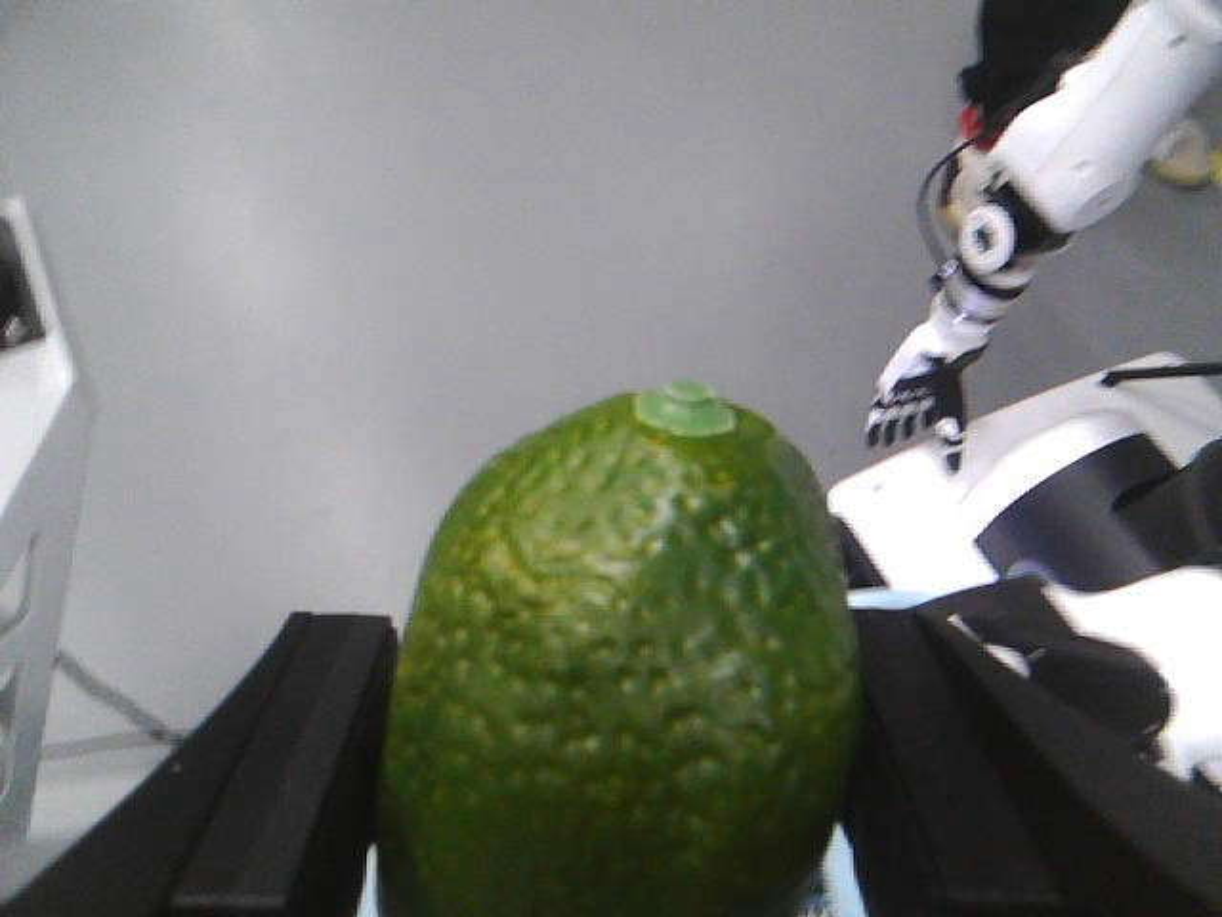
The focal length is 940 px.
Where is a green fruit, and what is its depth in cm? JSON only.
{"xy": [625, 707], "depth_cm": 9.4}
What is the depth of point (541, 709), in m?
0.09
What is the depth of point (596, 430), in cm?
11.3
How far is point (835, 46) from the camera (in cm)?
189.7
